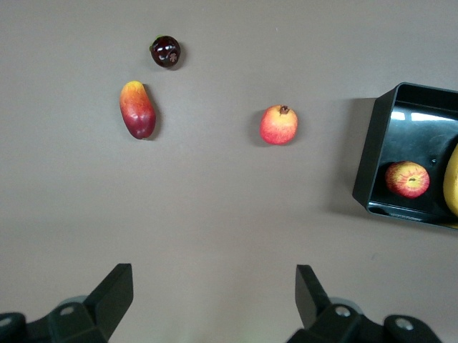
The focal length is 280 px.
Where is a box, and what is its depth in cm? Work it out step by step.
Position in the image: (413, 119)
Edges: (403, 219), (426, 86)
Span in the image = √((426 − 403)² + (219 − 86)²) = 135 px
Actual span ≈ 26.9 cm
Depth = focal length × actual span ÷ span in the image = 280 × 26.9 ÷ 135 = 55.8 cm
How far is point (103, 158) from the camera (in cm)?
64.0
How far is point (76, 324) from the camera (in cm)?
9.5
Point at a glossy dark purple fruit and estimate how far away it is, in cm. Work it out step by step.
Position in the image: (166, 50)
Edges: (155, 40), (177, 62)
Span in the image = √((177 − 155)² + (62 − 40)²) = 31 px
Actual span ≈ 5.9 cm
Depth = focal length × actual span ÷ span in the image = 280 × 5.9 ÷ 31 = 53.3 cm
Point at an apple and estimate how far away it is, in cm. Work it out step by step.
Position in the image: (406, 178)
Edges: (401, 196), (412, 162)
Span in the image = √((412 − 401)² + (196 − 162)²) = 36 px
Actual span ≈ 6.8 cm
Depth = focal length × actual span ÷ span in the image = 280 × 6.8 ÷ 36 = 52.9 cm
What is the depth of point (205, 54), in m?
0.59
